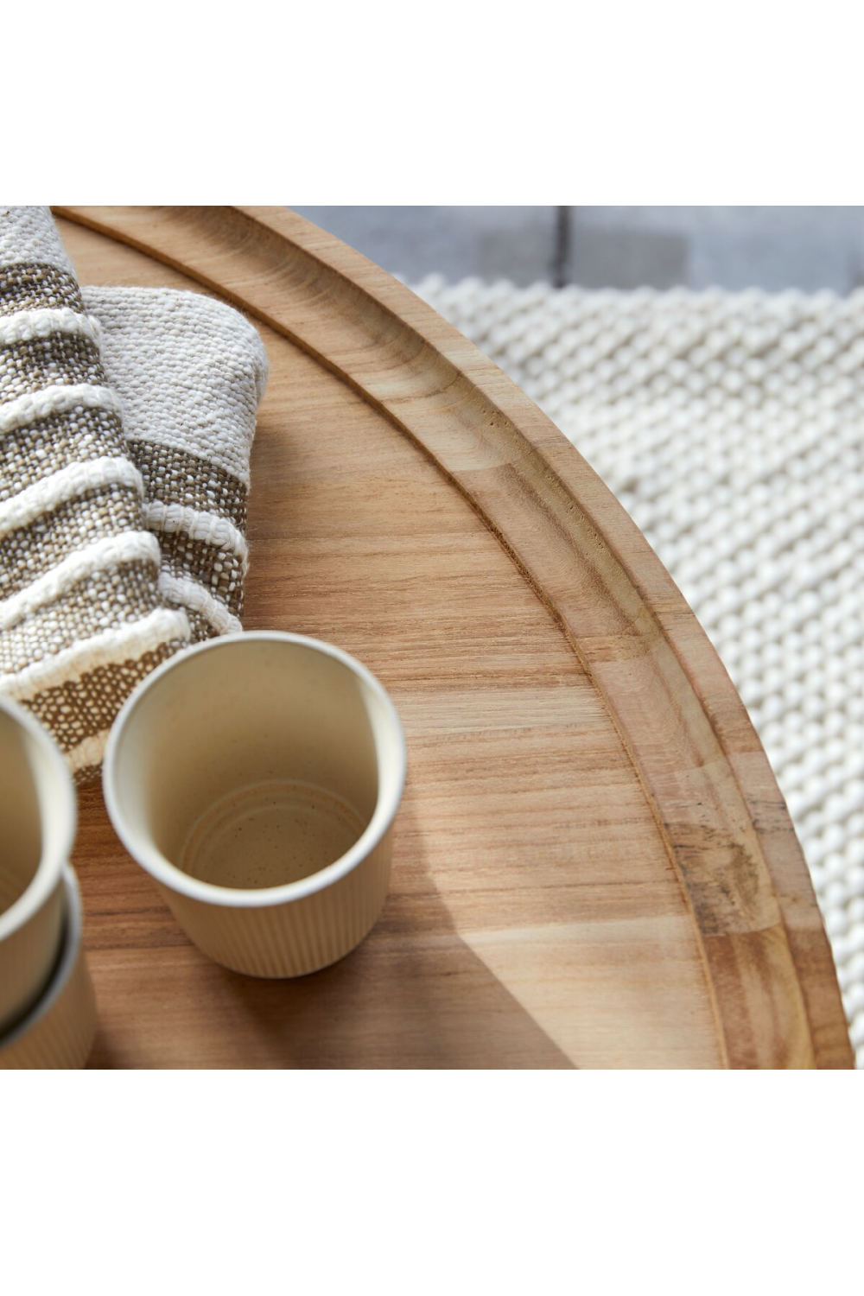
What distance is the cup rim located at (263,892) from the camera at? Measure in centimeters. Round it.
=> 45
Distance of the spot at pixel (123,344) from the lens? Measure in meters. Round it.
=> 0.59
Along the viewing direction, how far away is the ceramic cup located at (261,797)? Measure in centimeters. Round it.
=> 51
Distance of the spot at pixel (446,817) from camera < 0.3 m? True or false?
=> false
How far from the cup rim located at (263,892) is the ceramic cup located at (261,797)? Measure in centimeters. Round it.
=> 7
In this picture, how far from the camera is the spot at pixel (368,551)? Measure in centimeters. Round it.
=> 61
